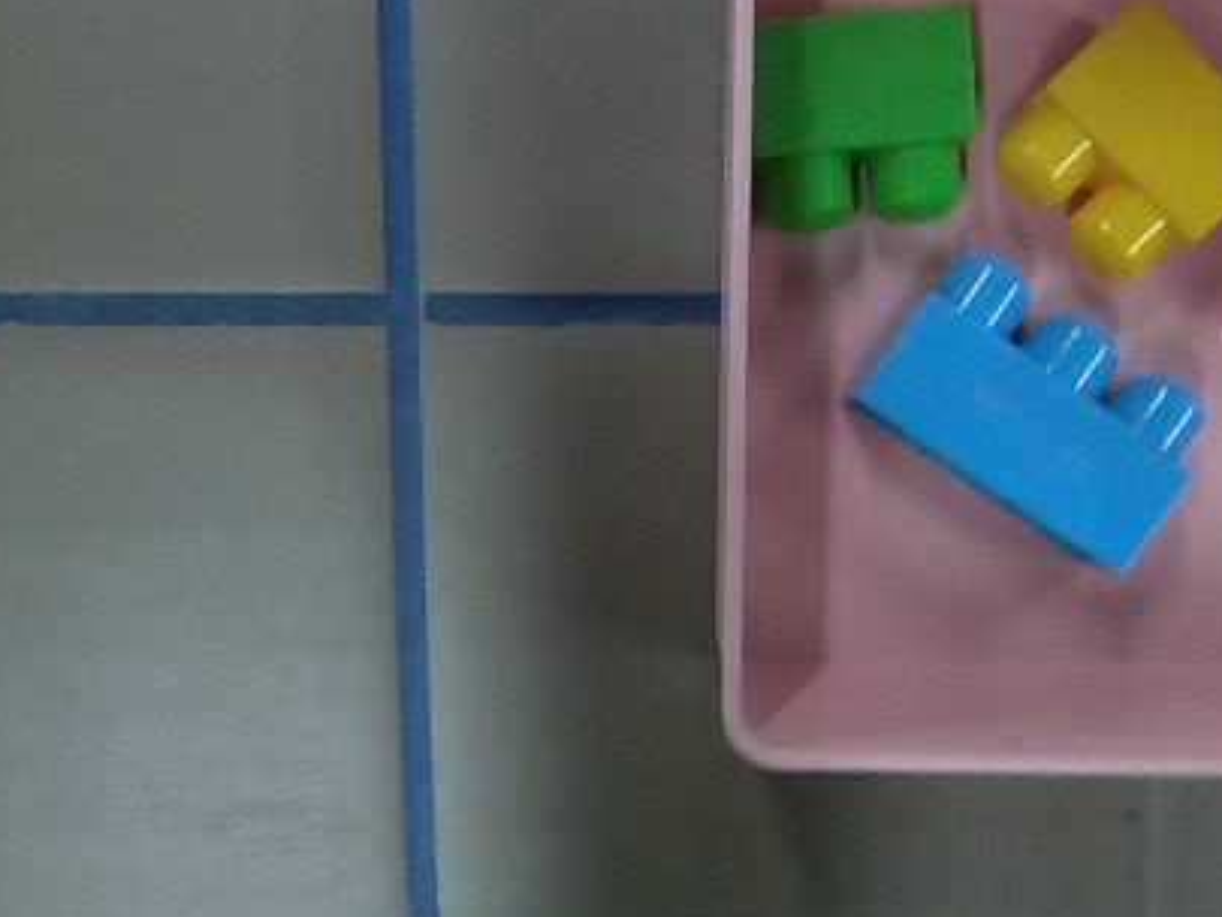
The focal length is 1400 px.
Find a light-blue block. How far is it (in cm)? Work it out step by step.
Location: (1015, 414)
Edges: (909, 318), (1175, 506)
Apparent size = sqrt((1175 - 909)^2 + (506 - 318)^2) = 326 px
True size ≈ 9.6 cm
Depth = focal length * true size / apparent size = 1400 * 9.6 / 326 = 41.2 cm
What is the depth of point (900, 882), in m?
0.46
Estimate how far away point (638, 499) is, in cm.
44.1
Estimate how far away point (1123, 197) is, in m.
0.41
